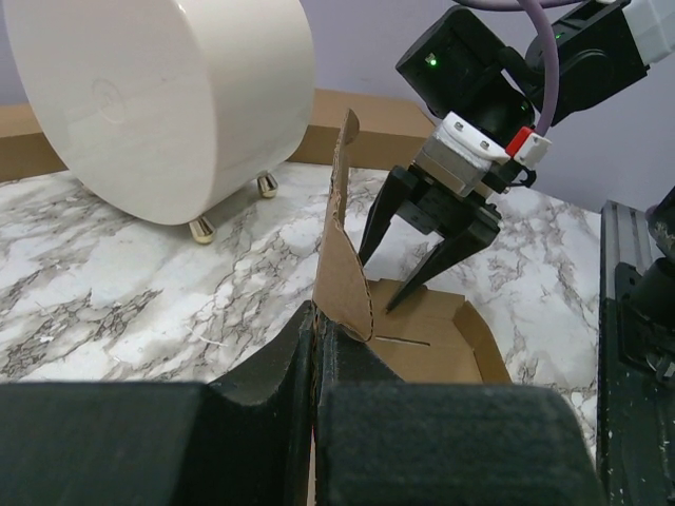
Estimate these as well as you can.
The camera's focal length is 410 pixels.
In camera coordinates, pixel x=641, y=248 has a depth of 60 cm.
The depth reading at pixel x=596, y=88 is 30 cm.
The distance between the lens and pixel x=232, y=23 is 32 cm.
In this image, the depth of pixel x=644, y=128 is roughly 63 cm.
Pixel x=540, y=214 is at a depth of 64 cm.
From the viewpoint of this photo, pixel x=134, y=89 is 33 cm away.
